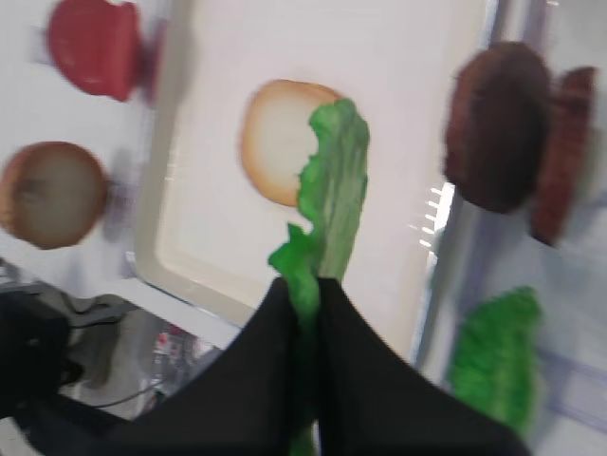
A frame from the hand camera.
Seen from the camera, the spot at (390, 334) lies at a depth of 335 millimeters.
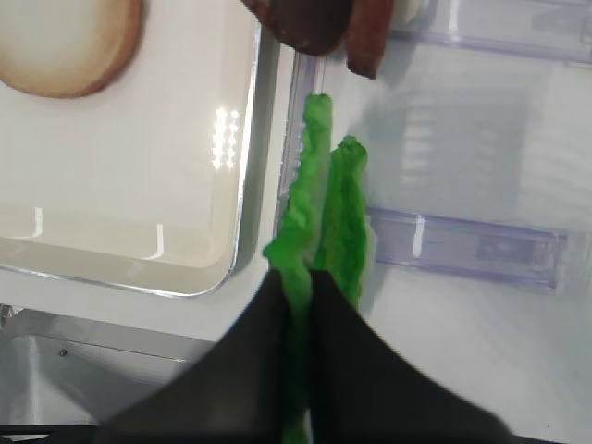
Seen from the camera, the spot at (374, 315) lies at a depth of 281 millimeters.
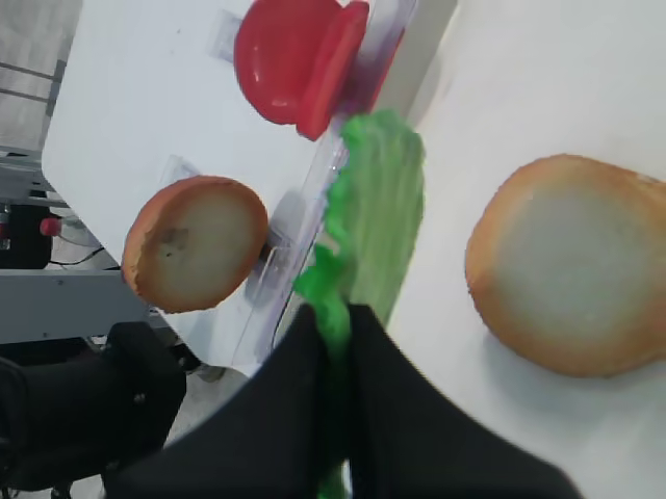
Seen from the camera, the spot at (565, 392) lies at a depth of 237 millimeters.
